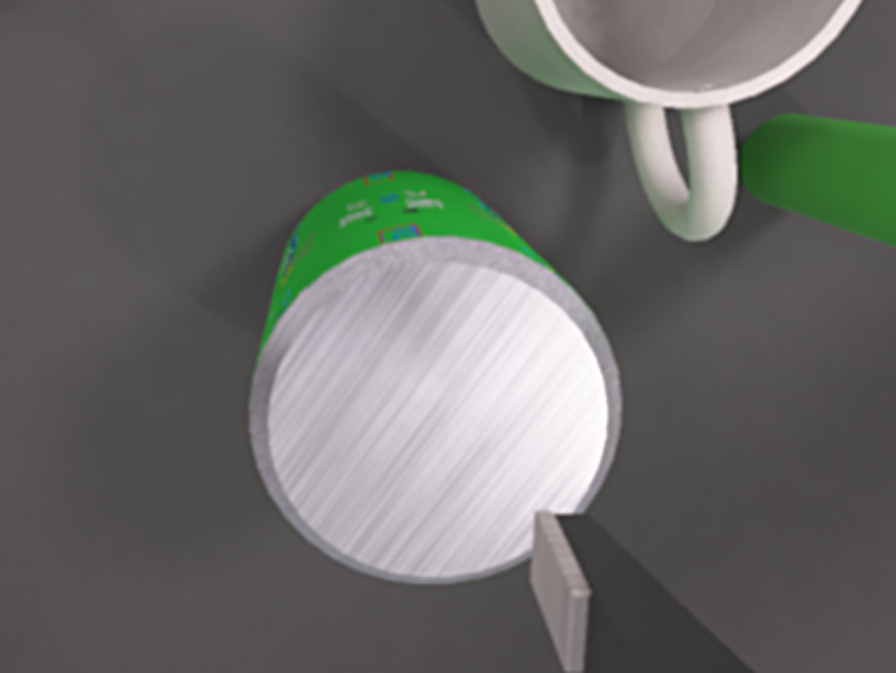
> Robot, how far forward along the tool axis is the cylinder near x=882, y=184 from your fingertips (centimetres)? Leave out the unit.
9.4
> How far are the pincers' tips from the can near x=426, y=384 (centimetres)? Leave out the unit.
6.4
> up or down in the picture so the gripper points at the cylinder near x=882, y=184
up
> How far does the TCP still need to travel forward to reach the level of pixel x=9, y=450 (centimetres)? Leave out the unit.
16.7
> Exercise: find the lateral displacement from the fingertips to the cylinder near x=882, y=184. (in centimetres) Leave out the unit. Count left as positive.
-13.1
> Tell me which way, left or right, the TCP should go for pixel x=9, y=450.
left
